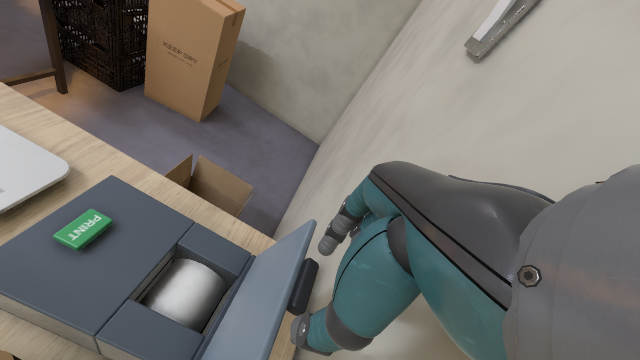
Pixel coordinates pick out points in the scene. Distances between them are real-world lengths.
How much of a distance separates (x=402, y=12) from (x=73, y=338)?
188.2 cm

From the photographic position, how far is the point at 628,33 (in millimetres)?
162

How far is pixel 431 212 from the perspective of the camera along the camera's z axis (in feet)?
0.239

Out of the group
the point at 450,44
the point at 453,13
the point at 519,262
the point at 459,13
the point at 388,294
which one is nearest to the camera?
the point at 519,262

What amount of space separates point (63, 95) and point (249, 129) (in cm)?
99.9

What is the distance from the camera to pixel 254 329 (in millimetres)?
162

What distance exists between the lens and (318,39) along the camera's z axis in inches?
67.65

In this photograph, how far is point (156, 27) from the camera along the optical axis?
129.8 centimetres

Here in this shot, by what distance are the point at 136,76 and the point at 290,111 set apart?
1054 mm

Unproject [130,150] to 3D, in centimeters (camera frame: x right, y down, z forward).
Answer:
(-99.4, -15.5, 130.1)

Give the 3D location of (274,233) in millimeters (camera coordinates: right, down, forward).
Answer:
(-261, 307, 1424)

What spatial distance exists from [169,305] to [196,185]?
1.027 metres

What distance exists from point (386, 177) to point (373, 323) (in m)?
0.059

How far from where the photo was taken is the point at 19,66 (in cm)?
128.4

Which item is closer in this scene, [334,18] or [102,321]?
[102,321]

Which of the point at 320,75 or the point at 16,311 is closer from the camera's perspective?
the point at 16,311

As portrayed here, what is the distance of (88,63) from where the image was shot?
142.7cm

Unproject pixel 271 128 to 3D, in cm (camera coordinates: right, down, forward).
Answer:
(-39.6, -42.0, 202.4)

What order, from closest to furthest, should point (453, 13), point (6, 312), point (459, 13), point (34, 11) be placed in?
point (6, 312), point (459, 13), point (453, 13), point (34, 11)

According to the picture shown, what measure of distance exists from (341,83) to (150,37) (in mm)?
1194

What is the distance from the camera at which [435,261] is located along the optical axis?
6.4cm

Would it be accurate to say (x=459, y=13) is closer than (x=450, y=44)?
No

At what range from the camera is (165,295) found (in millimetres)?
232
